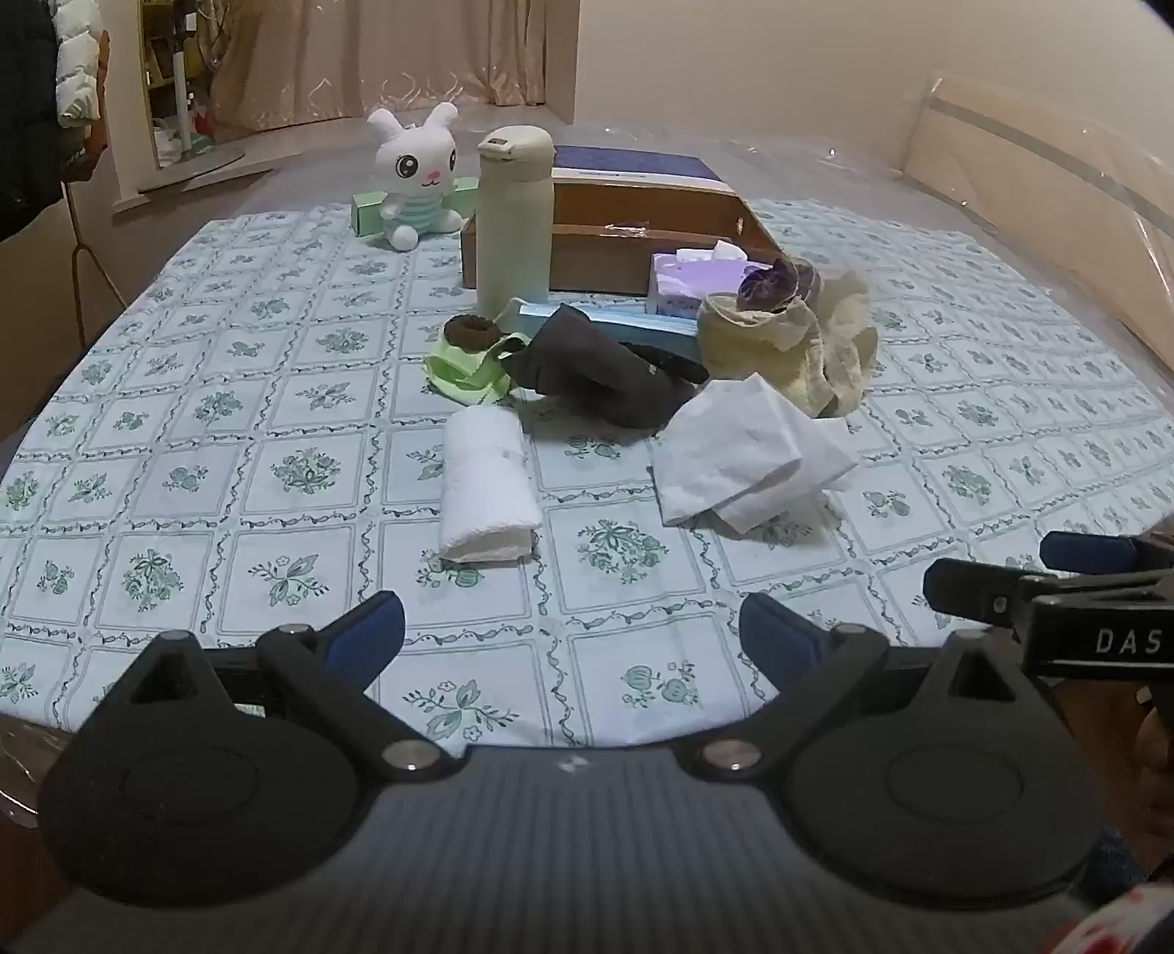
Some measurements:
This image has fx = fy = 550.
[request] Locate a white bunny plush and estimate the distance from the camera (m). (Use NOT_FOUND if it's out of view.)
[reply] (419, 177), 0.582 m
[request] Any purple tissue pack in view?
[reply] yes
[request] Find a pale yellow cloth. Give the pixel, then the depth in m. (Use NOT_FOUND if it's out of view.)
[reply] (793, 346), 0.393 m
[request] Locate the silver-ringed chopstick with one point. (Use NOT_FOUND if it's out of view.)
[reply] NOT_FOUND
